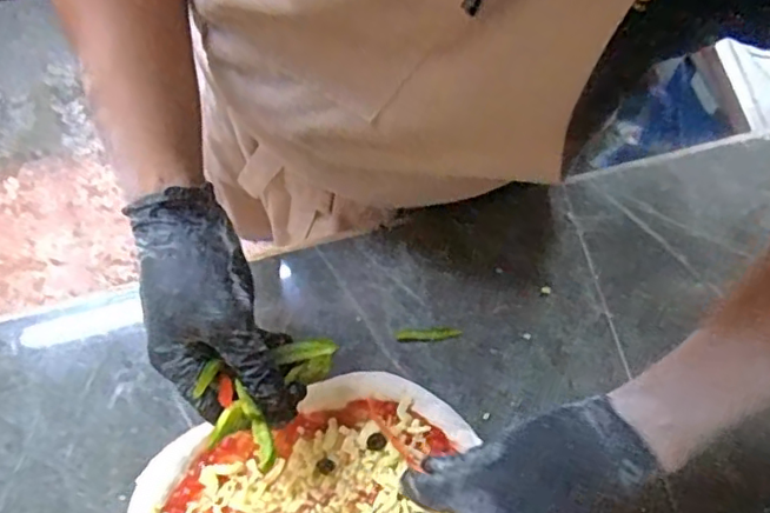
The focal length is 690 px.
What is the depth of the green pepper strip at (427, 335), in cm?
53.2
